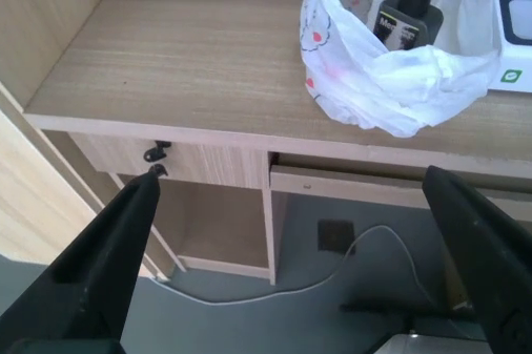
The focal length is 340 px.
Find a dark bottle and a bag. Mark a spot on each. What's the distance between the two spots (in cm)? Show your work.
Dark bottle: pixel (408, 24), depth ≈ 36.1 cm
Bag: pixel (399, 90), depth ≈ 29.3 cm
Difference across the image ≈ 10.0 cm
Depth difference = 36.1 - 29.3 = 6.8 cm
Total distance = sqrt(difference across the image^2 + depth difference^2) = sqrt(10.0^2 + 6.8^2) = 12.1 cm
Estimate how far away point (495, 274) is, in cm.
9.0
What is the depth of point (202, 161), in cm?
50.2
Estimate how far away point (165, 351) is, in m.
0.96
